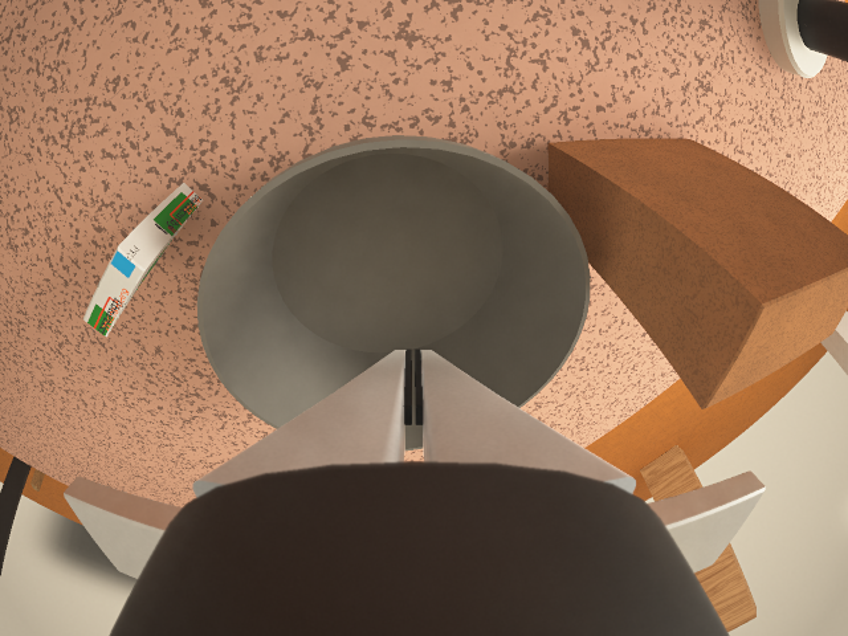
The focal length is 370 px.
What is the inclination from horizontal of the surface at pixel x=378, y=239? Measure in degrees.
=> 0
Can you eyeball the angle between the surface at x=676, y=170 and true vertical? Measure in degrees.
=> 0
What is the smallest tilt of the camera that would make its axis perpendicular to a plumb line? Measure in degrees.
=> 49
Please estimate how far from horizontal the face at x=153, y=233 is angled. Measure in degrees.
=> 90
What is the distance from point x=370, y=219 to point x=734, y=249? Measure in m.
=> 0.153
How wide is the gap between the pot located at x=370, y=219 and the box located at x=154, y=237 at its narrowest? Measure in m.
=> 0.023
